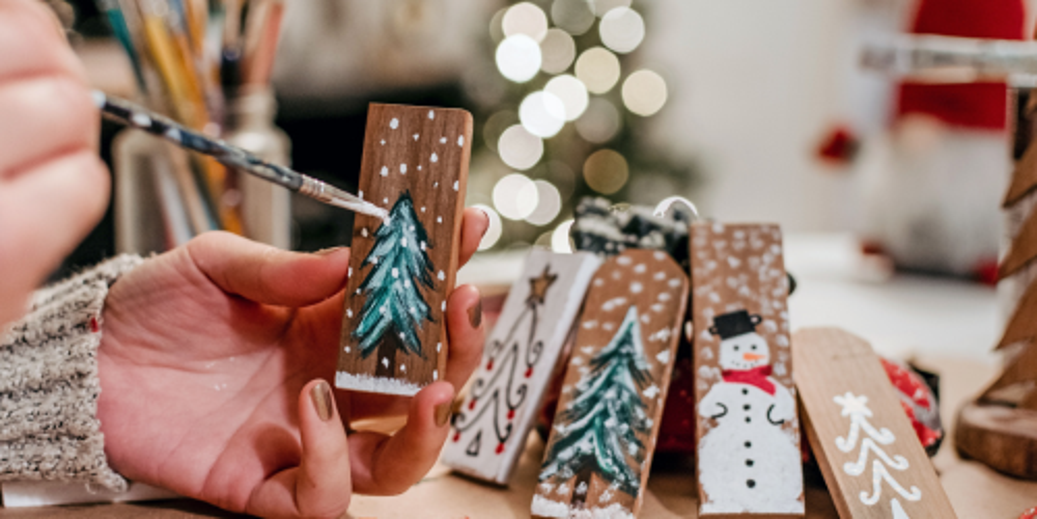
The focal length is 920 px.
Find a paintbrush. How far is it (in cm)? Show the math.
Location: (231, 154)
Edge pixels: (94, 100), (386, 219)
Span in pixels = √((386 − 94)² + (219 − 100)²) = 315 px
Actual span ≈ 7.2 cm
Depth = focal length × actual span ÷ span in pixels = 920 × 7.2 ÷ 315 = 21.0 cm
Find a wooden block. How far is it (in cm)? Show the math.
Location: (405, 248)
Edge pixels: (384, 391), (424, 108)
Span in pixels = √((424 − 384)² + (391 − 108)²) = 286 px
Actual span ≈ 8.0 cm
Depth = focal length × actual span ÷ span in pixels = 920 × 8.0 ÷ 286 = 25.7 cm
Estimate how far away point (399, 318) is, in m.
0.257
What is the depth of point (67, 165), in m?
0.188
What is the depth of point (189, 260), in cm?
27.4
